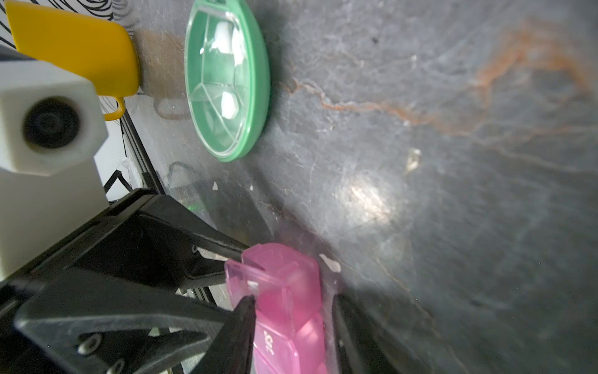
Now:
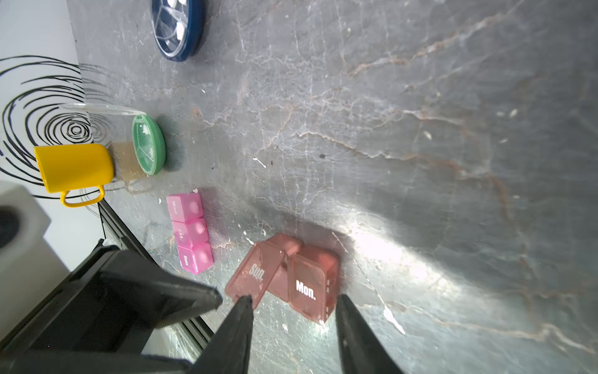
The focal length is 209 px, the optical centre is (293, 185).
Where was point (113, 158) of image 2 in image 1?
[140, 60]
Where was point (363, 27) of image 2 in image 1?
out of view
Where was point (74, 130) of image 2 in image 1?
out of view
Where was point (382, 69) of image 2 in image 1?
out of view
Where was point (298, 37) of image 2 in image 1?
out of view
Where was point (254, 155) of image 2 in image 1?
out of view
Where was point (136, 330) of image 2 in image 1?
moved
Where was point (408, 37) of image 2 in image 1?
out of view
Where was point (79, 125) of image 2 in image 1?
out of view
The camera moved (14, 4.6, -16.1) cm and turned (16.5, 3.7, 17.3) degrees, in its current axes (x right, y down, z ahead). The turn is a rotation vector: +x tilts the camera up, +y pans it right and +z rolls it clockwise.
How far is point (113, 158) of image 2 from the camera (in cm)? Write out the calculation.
In image 1: (140, 60)
Lens distortion: small, but non-square pixels can throw off triangulation
Depth by eye: about 43.2 cm
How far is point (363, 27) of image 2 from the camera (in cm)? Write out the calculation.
In image 1: out of view, so can't triangulate
Depth by eye: about 10.5 cm
